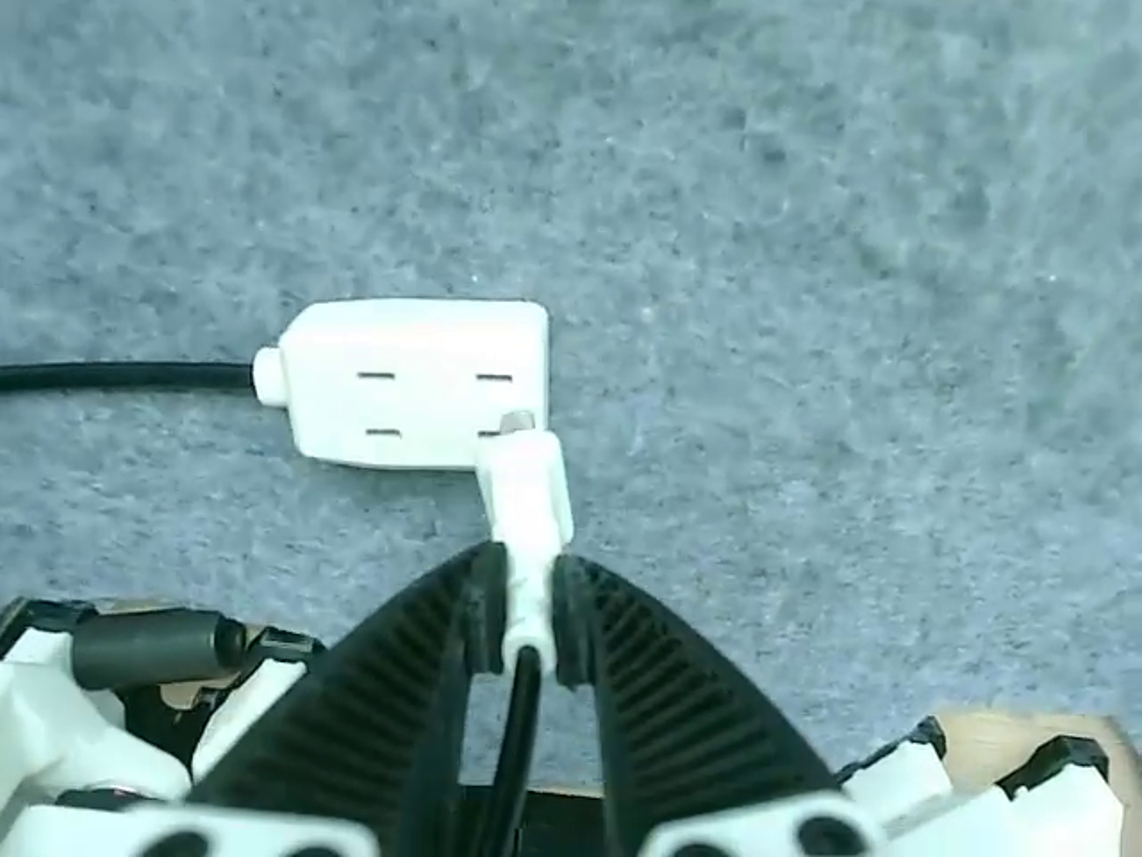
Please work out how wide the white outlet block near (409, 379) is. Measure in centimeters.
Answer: 3.2 centimeters
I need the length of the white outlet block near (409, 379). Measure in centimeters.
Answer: 5.6 centimeters
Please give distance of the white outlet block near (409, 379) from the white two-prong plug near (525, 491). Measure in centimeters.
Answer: 3.1 centimeters
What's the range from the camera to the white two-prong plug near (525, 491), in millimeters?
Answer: 140 millimeters
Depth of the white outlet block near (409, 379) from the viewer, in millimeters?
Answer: 148 millimeters
